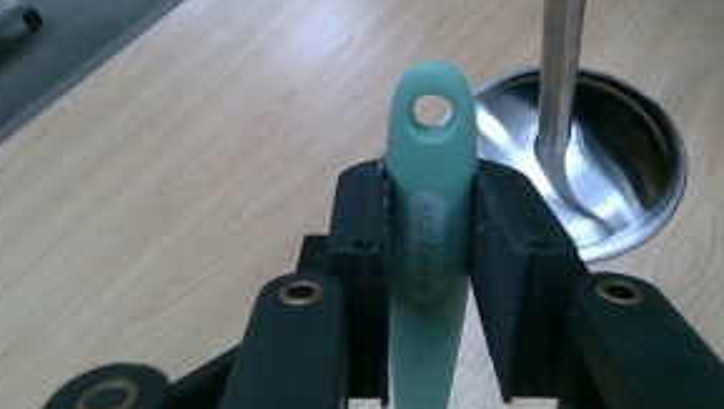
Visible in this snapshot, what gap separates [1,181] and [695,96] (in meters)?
0.50

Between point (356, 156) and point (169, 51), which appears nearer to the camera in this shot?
point (356, 156)

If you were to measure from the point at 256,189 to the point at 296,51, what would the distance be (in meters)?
0.13

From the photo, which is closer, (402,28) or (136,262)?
(136,262)

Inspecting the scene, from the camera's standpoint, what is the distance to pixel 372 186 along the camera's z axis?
96 mm

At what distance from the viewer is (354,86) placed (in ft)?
1.30

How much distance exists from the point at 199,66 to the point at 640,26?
1.117 ft

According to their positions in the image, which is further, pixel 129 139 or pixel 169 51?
pixel 169 51

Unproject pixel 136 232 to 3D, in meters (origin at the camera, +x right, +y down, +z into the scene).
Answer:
(-0.151, 0.018, 0.369)

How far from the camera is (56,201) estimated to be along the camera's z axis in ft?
1.32

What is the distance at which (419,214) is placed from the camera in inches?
3.99

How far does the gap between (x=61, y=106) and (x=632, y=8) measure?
0.46 metres

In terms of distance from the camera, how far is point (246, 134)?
1.301ft

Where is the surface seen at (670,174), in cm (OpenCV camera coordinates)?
(17.2, -1.7, 29.8)

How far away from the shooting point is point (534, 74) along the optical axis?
1.185ft

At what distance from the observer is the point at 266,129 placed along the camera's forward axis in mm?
394

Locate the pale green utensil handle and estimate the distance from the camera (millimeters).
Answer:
[427, 252], 107 millimeters

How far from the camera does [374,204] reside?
90 mm
